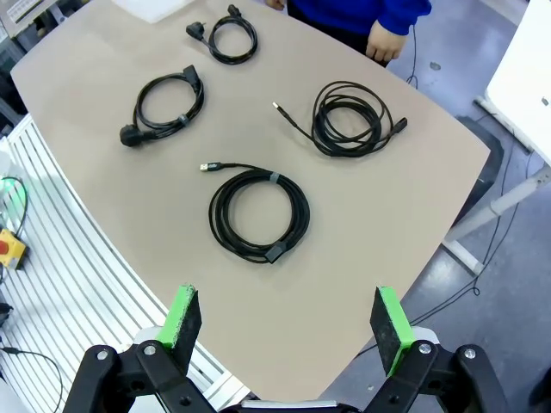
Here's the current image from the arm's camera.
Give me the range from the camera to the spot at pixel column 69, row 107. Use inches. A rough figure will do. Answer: 22 inches
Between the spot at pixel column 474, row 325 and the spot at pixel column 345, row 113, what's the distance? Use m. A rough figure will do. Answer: 1.26 metres
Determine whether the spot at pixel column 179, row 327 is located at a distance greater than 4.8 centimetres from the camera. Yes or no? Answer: Yes
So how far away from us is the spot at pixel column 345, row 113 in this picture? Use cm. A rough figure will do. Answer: 53 centimetres
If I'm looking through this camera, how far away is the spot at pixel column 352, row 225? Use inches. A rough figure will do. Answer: 18 inches
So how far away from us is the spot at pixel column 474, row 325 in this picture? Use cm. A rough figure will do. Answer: 119 centimetres
